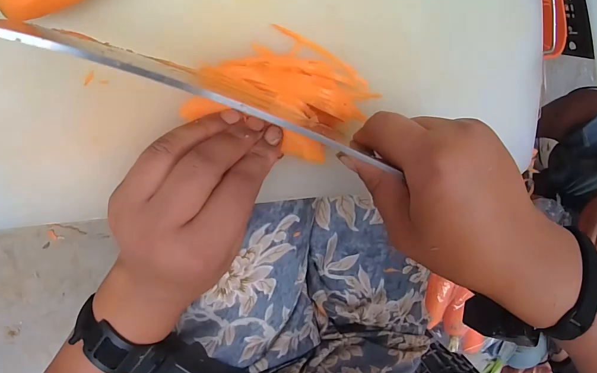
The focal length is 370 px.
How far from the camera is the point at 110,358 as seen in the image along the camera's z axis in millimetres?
205

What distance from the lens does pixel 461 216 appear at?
0.15 meters

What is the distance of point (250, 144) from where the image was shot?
19.1 centimetres

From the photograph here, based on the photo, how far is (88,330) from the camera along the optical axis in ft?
0.66

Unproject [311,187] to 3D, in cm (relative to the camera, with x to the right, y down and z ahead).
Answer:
(1.0, 0.1, 27.6)

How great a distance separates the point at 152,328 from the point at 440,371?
34.17 inches

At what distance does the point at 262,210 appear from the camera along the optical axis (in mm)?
258

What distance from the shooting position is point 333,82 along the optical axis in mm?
223

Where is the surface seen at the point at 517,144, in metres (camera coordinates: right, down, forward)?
(0.216, -0.042, 0.308)

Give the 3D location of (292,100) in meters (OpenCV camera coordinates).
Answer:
(-0.003, -0.048, 0.203)

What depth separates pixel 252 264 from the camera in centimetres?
27.0

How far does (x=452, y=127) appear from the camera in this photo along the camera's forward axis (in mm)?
158

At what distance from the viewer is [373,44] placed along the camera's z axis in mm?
229
